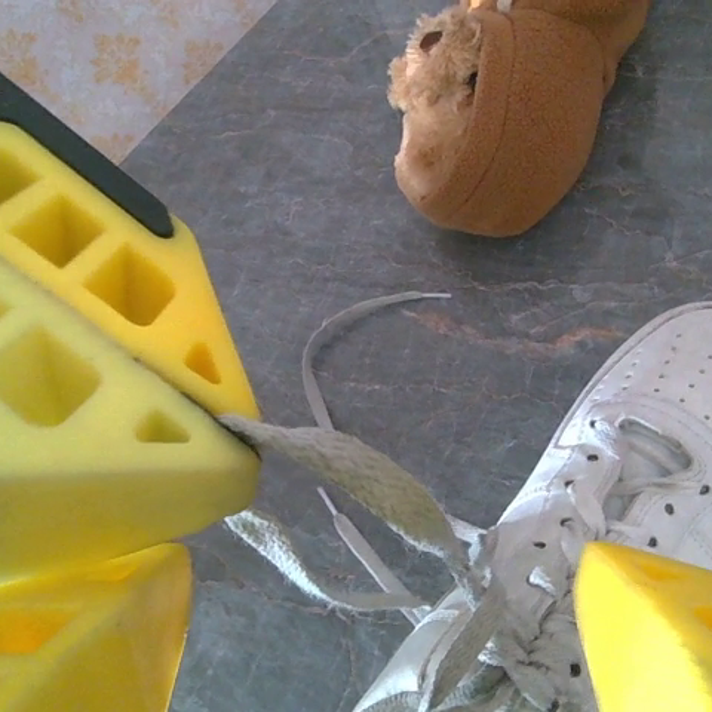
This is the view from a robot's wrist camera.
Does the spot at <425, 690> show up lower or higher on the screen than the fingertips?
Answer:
Lower.
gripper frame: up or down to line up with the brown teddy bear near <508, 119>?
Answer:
Up.
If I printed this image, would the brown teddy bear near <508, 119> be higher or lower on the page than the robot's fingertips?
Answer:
Higher.
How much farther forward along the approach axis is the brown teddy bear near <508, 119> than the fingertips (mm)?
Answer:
229 millimeters.
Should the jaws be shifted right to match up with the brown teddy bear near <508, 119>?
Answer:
Yes
